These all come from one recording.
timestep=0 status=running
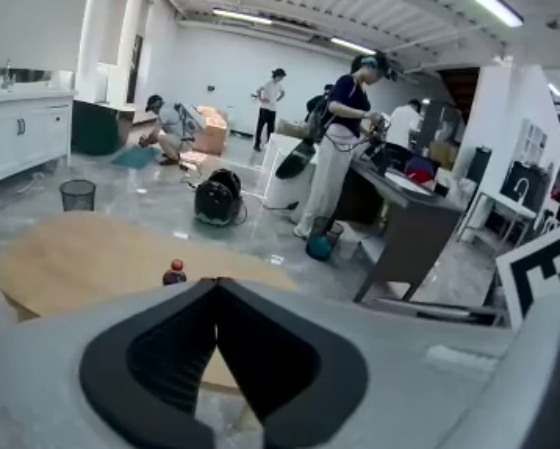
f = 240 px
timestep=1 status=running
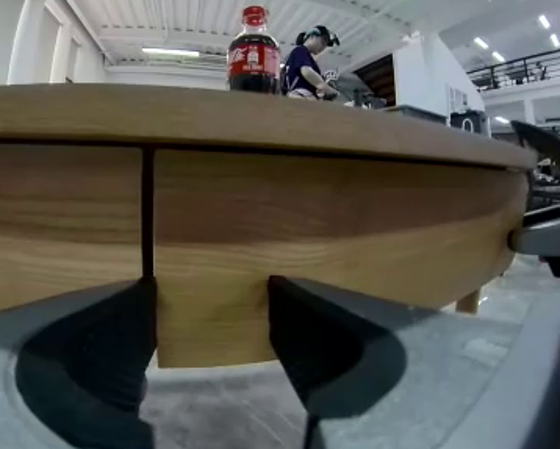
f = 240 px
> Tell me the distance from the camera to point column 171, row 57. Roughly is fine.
3.9 meters
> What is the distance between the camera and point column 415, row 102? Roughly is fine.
3.8 meters
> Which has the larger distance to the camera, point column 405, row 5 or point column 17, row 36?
Point column 405, row 5
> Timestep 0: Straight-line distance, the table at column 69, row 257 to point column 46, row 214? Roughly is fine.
1.1 meters
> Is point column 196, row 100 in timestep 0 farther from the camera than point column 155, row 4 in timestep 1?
Yes
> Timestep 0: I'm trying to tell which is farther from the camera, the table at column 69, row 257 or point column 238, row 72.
Point column 238, row 72
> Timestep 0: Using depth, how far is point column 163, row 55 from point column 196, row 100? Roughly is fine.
1.3 meters
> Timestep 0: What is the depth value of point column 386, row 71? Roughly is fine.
1.5 meters
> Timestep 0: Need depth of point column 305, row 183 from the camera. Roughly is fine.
2.3 meters
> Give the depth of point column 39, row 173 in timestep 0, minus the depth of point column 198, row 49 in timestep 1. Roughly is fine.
-2.4 meters
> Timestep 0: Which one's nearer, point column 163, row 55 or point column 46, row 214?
Point column 46, row 214
